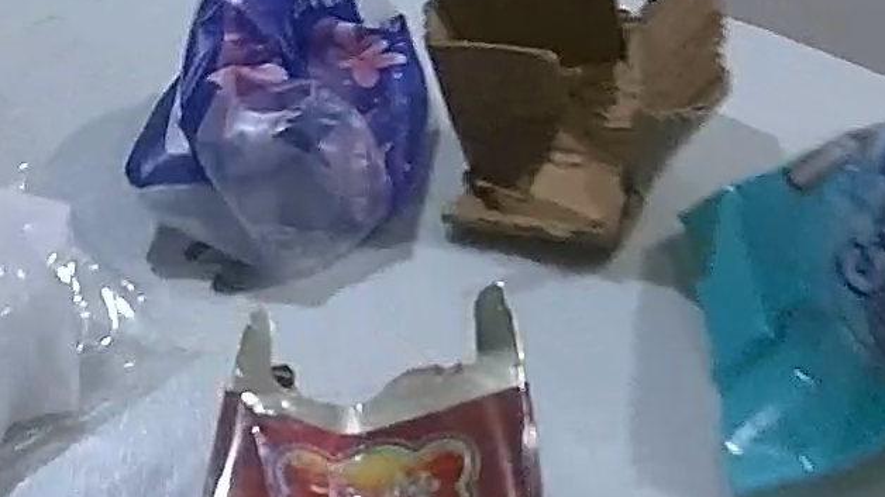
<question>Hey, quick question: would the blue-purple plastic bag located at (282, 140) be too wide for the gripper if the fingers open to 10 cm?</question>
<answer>no</answer>
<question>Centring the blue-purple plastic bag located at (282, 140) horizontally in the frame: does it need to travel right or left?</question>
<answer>right</answer>
